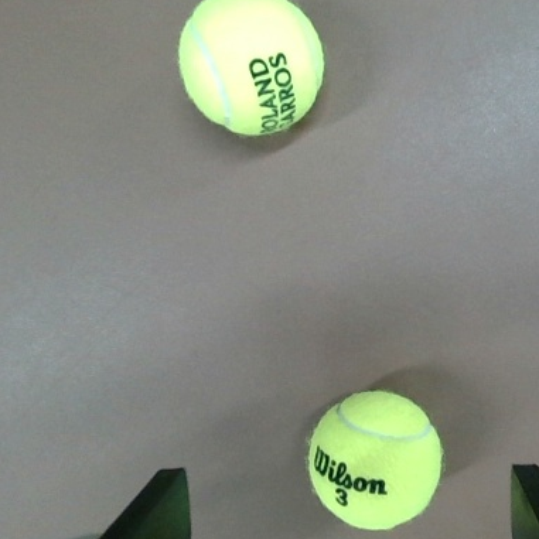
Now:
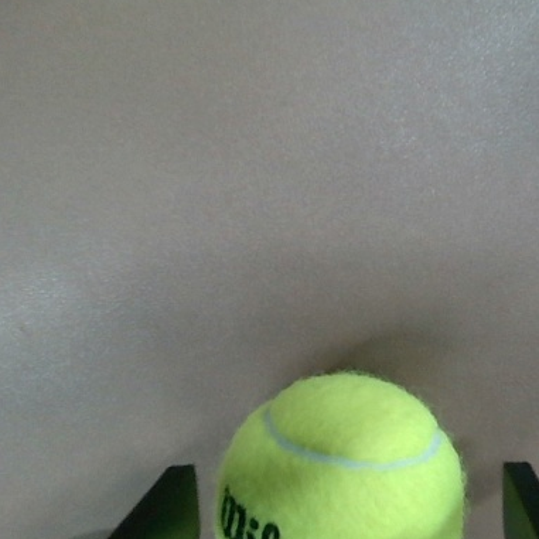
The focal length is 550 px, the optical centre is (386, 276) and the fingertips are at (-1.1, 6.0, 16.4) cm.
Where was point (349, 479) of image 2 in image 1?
[380, 443]
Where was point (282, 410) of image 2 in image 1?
[347, 407]
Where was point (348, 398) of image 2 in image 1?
[382, 403]
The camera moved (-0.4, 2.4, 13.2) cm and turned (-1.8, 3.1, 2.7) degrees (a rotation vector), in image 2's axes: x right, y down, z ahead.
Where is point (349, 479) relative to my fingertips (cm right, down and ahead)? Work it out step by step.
In image 1: (380, 443)
Lens distortion: small
Corrected for the turn = (380, 443) rotated by (1.8, -3.1, -2.7) degrees = (358, 425)
Parallax in y = 425 − 479 = -54 px
Pixels from centre = 425 − 276 = 149 px
Depth = (focal length × move down − pixels from centre × move ahead) ÷ parallax = (550 × 2.4 − 149 × 13.2) ÷ (-54) = (1320 − 1966.8) ÷ (-54) = -646.8 ÷ (-54) = 12.0 cm
Right of the camera = (x − centre x) × depth ÷ focal length = (349 − 386) × 12.0 ÷ 550 = -0.8 cm
Down from the camera = (y − centre y) × depth ÷ focal length = (479 − 276) × 12.0 ÷ 550 = 4.4 cm
From the fingertips = (right, down, depth) − fingertips = (-0.8, 4.4, 12.0) − (-1.1, 6.0, 16.4) = (0.3, -1.6, -4.4) cm
Between the fingers? no
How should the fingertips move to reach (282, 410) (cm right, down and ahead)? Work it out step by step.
In image 1: (347, 407)
Lens distortion: small
Corrected for the turn = (347, 407) rotated by (1.8, -3.1, -2.7) degrees = (323, 392)
Parallax in x = 323 − 282 = 41 px
Pixels from centre = 323 − 386 = -63 px
Depth = (focal length × move right − pixels from centre × move ahead) ÷ parallax = (550 × (-0.4) − (-63) × 13.2) ÷ 41 = (-220 − (-831.6)) ÷ 41 = 611.6 ÷ 41 = 14.9 cm
Right of the camera = (x − centre x) × depth ÷ focal length = (282 − 386) × 14.9 ÷ 550 = -2.8 cm
Down from the camera = (y − centre y) × depth ÷ focal length = (410 − 276) × 14.9 ÷ 550 = 3.6 cm
From the fingertips = (right, down, depth) − fingertips = (-2.8, 3.6, 14.9) − (-1.1, 6.0, 16.4) = (-1.7, -2.4, -1.5) cm
Between the fingers? no
